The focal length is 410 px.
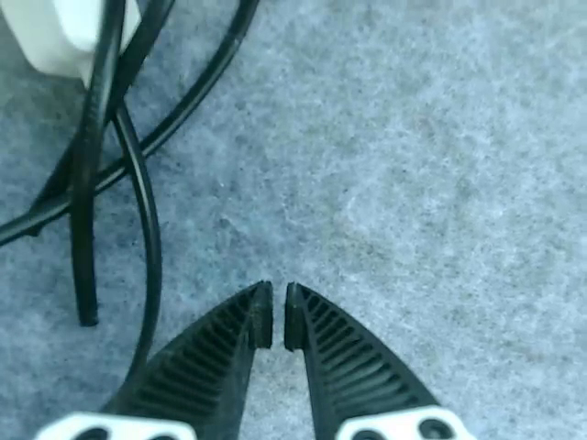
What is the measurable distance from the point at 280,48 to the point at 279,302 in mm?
82

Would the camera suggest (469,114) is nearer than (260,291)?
No

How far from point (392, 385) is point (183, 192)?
8.3cm

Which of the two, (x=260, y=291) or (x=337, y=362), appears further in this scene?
(x=260, y=291)

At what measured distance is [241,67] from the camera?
5.18 inches

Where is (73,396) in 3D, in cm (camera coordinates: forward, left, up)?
(12.5, 6.9, -5.3)

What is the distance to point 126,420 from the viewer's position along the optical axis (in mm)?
73

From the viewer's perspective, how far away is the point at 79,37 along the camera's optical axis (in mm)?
99

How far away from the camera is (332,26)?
13.4 cm

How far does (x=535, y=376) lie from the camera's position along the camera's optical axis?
0.142 m

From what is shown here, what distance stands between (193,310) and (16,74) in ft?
0.292

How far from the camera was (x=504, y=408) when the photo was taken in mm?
141

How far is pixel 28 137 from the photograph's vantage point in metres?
0.124

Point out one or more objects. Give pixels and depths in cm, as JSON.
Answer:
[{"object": "white block", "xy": [69, 31], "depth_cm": 9.8}]

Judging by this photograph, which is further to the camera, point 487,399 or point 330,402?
point 487,399

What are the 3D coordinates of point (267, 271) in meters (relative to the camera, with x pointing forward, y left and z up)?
(0.132, 0.011, -0.016)

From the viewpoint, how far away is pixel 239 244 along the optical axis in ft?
0.431

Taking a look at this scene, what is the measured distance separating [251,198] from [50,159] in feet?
0.200
